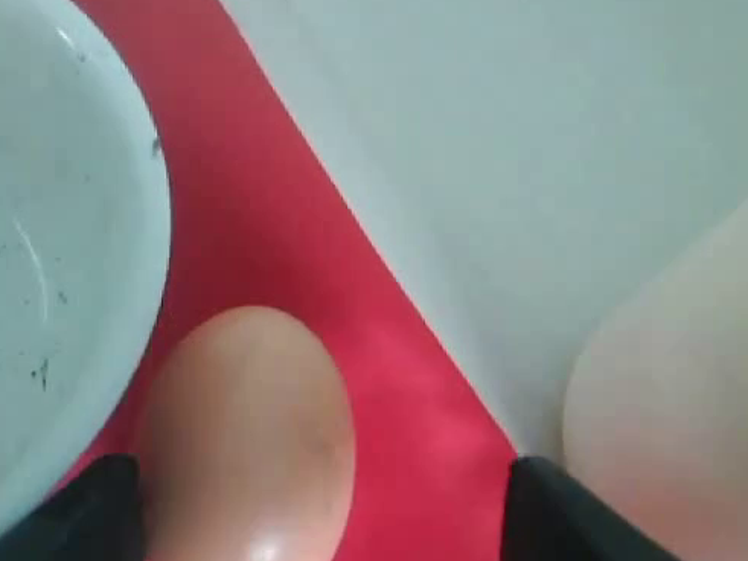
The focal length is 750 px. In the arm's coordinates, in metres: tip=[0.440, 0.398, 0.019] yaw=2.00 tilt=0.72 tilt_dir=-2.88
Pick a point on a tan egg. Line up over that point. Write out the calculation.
Tan egg: pixel (244, 470)
Where the gripper would land: (325, 514)
Offset right in the picture ≈ -0.014 m
Offset up in the picture ≈ 0.006 m
Picture right, in the arm's axes = (cos(yaw), sin(yaw)) = (cos(2.00), sin(2.00)) = (-0.416, 0.909)
Picture up, in the arm's axes = (-sin(yaw), cos(yaw)) = (-0.909, -0.416)
Move = offset right * picture right + offset up * picture up = -0.014 * (-0.416, 0.909) + 0.006 * (-0.909, -0.416) = (0.000, -0.015) m
New position = tip + move = (0.440, 0.398) + (0.000, -0.015) = (0.440, 0.383) m
Length of the move = sqrt(0.000^2 + (-0.015)^2) = 0.015 m
Lined up to begin with (within 0.02 m)? 0.015 < 0.02, so yes
